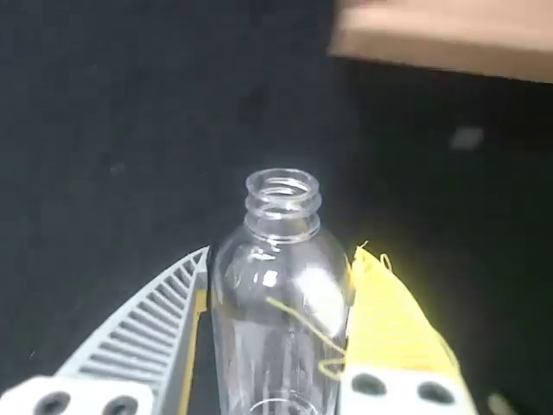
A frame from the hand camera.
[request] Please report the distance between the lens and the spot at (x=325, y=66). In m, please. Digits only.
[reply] 0.219
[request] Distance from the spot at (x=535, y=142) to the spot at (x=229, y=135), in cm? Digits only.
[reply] 16.3
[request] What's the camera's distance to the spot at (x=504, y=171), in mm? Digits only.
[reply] 203
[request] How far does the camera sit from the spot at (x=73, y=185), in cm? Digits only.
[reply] 24.1
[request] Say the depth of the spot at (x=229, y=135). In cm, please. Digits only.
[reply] 23.0
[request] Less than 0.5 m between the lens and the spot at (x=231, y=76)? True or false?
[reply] True
